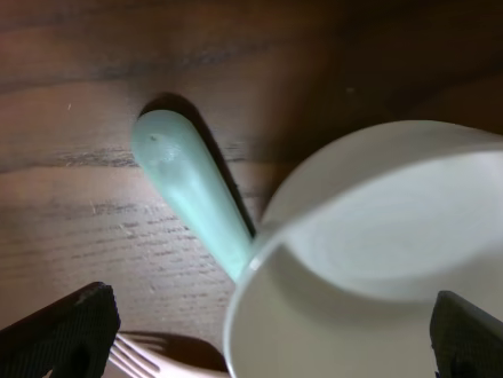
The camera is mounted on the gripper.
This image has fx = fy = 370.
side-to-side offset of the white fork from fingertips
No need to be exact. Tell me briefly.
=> It comes to 5 centimeters left.
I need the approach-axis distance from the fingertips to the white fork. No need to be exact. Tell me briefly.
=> Close to 5 centimeters.
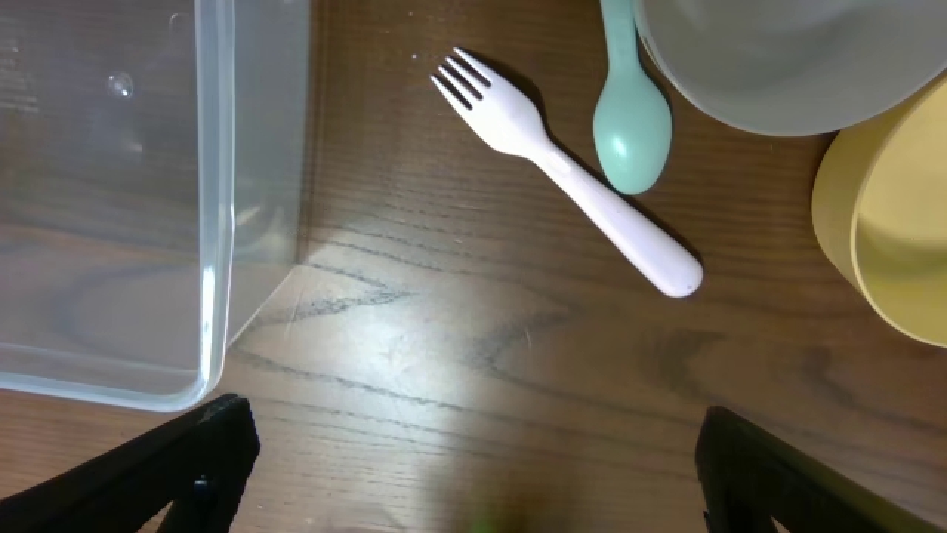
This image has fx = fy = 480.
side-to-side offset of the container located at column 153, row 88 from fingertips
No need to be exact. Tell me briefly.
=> It comes to 15 centimeters left.
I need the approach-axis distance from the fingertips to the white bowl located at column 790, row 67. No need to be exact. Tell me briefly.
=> Close to 15 centimeters.
